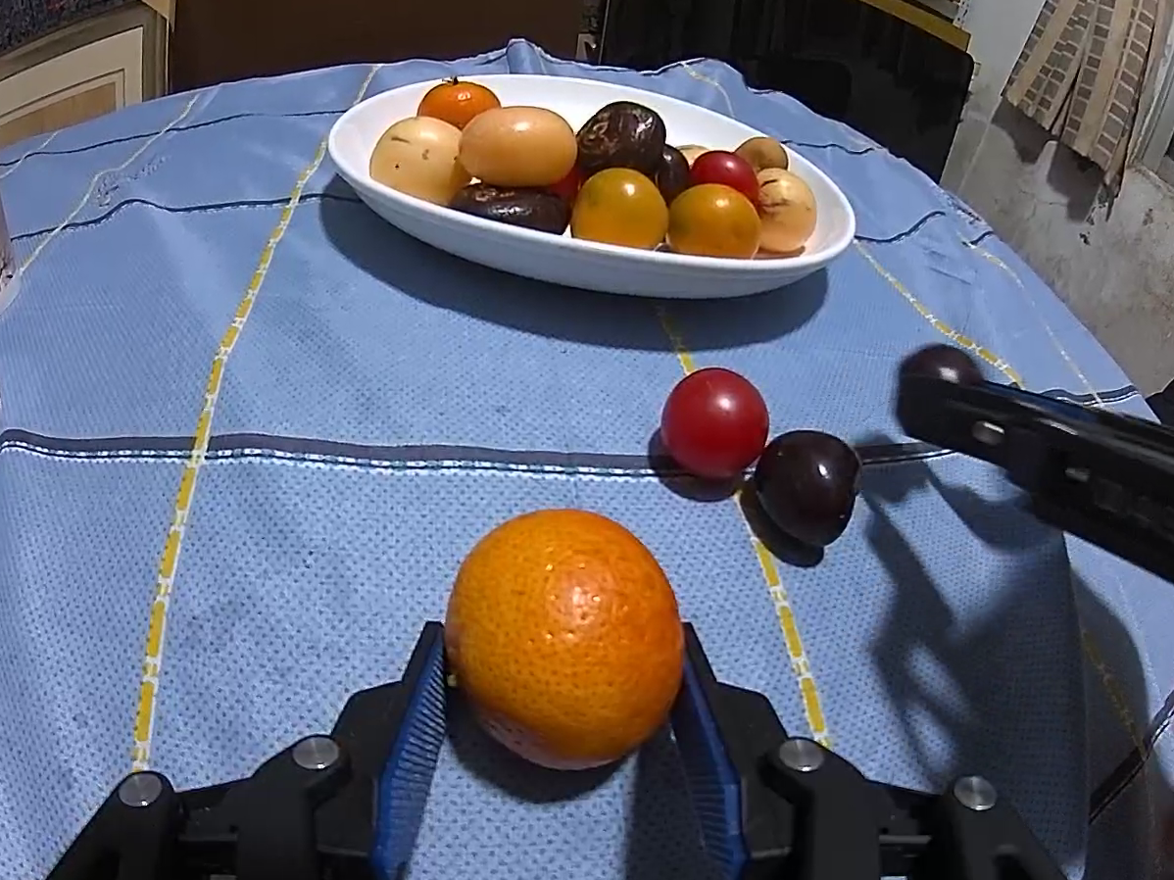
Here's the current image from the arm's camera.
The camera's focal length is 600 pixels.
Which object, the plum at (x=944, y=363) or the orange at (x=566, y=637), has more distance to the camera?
The plum.
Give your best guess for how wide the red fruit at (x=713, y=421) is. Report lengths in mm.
30mm.
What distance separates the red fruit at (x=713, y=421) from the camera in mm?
153mm.
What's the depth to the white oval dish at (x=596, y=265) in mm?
181mm.
